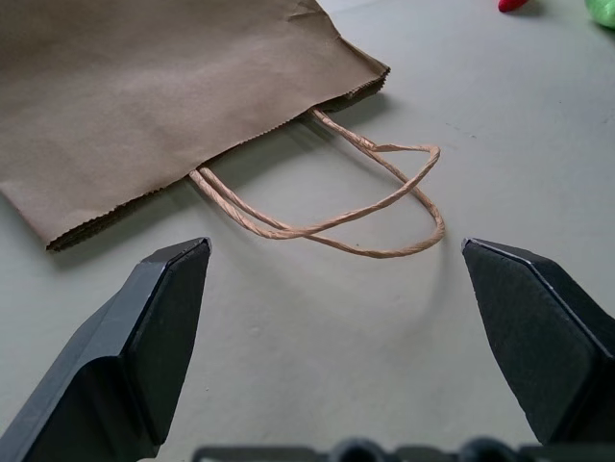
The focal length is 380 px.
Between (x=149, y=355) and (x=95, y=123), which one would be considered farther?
(x=95, y=123)

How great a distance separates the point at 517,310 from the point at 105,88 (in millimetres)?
189

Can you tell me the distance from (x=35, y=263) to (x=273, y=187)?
93 millimetres

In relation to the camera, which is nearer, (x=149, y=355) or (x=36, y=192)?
(x=149, y=355)

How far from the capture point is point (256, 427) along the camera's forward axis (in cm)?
11.1

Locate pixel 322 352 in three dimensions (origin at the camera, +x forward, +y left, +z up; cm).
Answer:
(12.7, -0.4, -4.1)

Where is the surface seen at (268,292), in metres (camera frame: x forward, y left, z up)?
(0.138, 0.015, -0.022)

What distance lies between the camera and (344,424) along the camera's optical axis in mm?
114

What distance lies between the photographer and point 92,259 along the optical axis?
5.26 inches

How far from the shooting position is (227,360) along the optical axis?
0.122 meters

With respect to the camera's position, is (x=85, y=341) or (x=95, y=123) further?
(x=95, y=123)

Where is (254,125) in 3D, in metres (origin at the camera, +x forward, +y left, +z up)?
(0.181, 0.027, 0.051)

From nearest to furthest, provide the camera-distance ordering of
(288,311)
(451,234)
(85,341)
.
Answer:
(85,341) < (288,311) < (451,234)

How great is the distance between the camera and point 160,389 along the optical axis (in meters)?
0.068

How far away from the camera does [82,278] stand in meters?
0.129

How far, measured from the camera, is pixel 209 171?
0.528ft

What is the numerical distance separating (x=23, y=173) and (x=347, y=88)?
0.157 meters

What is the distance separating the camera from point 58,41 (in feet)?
0.586

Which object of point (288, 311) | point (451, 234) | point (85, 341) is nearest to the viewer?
point (85, 341)

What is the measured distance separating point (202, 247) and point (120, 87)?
0.126 metres

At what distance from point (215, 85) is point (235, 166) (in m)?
0.050

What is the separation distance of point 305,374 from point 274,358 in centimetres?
1.1

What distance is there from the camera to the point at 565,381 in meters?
0.065
